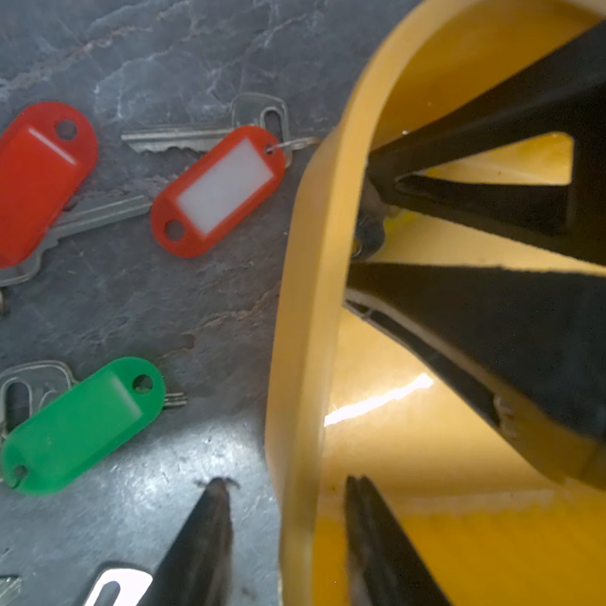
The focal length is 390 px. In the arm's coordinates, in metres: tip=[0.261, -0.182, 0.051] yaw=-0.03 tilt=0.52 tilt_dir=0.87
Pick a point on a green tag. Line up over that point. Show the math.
Green tag: pixel (109, 407)
Going straight down, the gripper lands at: (288, 493)
Error right in the picture: about -0.042 m
Error up in the picture: about 0.011 m
Picture right, in the arm's axes = (cos(yaw), sin(yaw)) = (cos(-0.03), sin(-0.03)) = (1.000, -0.030)
Picture up, in the arm's axes = (-sin(yaw), cos(yaw)) = (0.030, 1.000)
Move = error right * picture right + error up * picture up = -0.042 * (1.000, -0.030) + 0.011 * (0.030, 1.000) = (-0.042, 0.012) m
New position = tip + move = (0.261, -0.182) + (-0.042, 0.012) = (0.219, -0.170) m
Distance to move = sqrt((-0.042)^2 + 0.012^2) = 0.044 m
Lined up to begin with (within 0.02 m)? 0.044 >= 0.02, so no
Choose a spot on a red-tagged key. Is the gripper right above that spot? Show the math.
Red-tagged key: pixel (4, 210)
Going straight down, the gripper lands at: (288, 493)
Error right in the picture: about -0.067 m
Error up in the picture: about 0.065 m
Picture right, in the arm's axes = (cos(yaw), sin(yaw)) = (cos(-0.03), sin(-0.03)) = (1.000, -0.030)
Picture up, in the arm's axes = (-sin(yaw), cos(yaw)) = (0.030, 1.000)
Move = error right * picture right + error up * picture up = -0.067 * (1.000, -0.030) + 0.065 * (0.030, 1.000) = (-0.065, 0.067) m
New position = tip + move = (0.261, -0.182) + (-0.065, 0.067) = (0.196, -0.115) m
Distance to move = sqrt((-0.065)^2 + 0.067^2) = 0.093 m
Lined up (within 0.02 m)? 0.093 >= 0.02, so no
